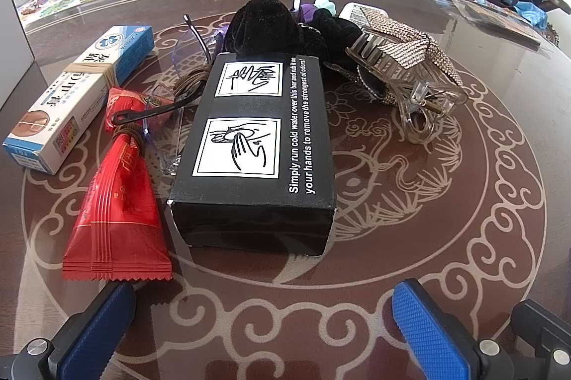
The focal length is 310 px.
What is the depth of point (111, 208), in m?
0.10
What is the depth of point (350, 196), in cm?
14.1
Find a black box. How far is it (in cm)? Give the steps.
Position in the image: (260, 148)
Endpoints: (185, 146), (332, 156)
Span in pixels = √((332 − 185)² + (156 − 146)²) = 147 px
Actual span ≈ 5.6 cm
Distance = focal length × actual span / span in pixels = 310 × 5.6 / 147 = 11.8 cm
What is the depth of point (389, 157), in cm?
15.6
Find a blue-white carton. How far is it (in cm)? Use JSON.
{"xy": [81, 98], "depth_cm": 15.7}
